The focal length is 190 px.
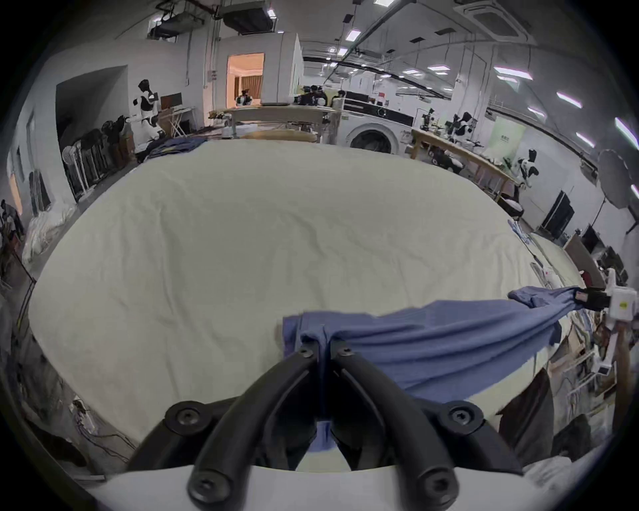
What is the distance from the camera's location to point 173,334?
6.53 inches

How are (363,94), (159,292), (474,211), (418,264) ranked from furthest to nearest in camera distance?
(363,94) > (474,211) > (418,264) > (159,292)

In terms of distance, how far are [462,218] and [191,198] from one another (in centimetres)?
77.6

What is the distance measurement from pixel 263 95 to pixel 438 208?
617.7 centimetres

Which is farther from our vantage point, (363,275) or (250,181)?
(250,181)

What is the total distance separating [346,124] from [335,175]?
3.135 ft

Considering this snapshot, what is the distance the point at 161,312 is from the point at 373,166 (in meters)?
0.79

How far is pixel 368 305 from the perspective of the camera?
0.24 m

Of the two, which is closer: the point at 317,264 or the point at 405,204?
the point at 317,264

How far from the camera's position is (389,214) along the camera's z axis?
41.5cm

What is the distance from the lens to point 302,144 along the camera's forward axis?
2.736 ft

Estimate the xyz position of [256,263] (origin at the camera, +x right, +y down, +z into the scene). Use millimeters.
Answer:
(-90, 11, 261)

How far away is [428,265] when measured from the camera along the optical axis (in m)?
0.31

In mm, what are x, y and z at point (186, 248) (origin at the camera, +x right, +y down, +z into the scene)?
(-216, -13, 258)

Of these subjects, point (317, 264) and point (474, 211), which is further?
point (474, 211)

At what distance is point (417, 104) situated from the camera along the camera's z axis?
495.4 centimetres

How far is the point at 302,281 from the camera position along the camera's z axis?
25.2cm

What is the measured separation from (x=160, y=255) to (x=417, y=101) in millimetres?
8338

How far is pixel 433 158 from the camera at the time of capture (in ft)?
11.47

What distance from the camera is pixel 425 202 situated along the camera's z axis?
0.51 meters

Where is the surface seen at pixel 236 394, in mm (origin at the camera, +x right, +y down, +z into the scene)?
(-82, 136, 143)

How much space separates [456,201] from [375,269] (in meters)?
0.60

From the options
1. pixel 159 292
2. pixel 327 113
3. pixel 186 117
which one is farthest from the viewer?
pixel 186 117
